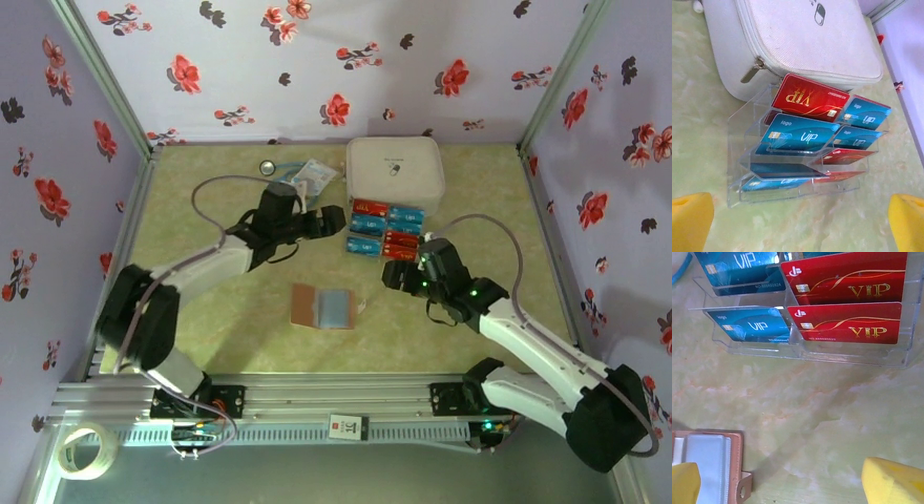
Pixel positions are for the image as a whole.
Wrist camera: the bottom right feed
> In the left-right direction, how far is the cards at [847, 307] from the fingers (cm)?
Right: 5.1 cm
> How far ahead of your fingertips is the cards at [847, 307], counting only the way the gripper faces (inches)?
3.9 in
